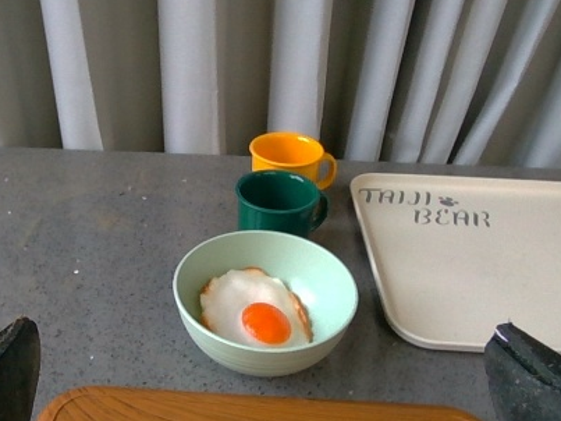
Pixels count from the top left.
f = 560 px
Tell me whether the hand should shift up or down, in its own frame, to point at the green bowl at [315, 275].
Down.

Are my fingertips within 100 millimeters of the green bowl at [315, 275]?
No.

